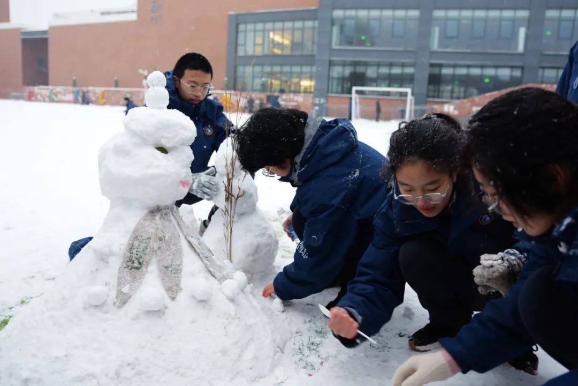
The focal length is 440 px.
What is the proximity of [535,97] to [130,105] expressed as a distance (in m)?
10.7

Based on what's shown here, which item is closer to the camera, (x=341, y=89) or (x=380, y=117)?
(x=380, y=117)

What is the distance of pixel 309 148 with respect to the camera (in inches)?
83.5

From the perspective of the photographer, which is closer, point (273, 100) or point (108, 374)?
point (108, 374)

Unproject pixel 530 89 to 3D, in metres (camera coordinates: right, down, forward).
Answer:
(0.60, -0.26, 1.10)

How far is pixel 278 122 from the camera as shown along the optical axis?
205cm

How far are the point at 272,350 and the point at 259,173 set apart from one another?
5.12 meters

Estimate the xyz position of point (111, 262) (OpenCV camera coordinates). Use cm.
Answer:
(-70, 27, 171)

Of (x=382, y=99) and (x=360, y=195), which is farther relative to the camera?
(x=382, y=99)

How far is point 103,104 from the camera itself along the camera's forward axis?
28.1 m

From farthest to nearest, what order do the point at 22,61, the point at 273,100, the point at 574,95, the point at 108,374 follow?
the point at 22,61 → the point at 273,100 → the point at 574,95 → the point at 108,374

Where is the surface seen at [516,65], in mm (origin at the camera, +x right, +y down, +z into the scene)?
(11759, -6607, 22672)

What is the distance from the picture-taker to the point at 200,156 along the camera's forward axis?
10.6ft

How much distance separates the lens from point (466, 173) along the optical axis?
5.10 ft

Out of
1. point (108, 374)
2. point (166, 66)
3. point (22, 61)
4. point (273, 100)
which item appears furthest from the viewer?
point (22, 61)

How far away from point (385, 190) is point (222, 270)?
0.90 metres

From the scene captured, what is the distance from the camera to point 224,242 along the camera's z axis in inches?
105

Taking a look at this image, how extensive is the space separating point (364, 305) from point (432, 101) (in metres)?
23.8

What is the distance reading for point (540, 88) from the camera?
114cm

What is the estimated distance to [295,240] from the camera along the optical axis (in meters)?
2.93

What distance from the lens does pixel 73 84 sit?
1340 inches

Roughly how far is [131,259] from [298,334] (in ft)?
2.89

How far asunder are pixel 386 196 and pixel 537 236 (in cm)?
102
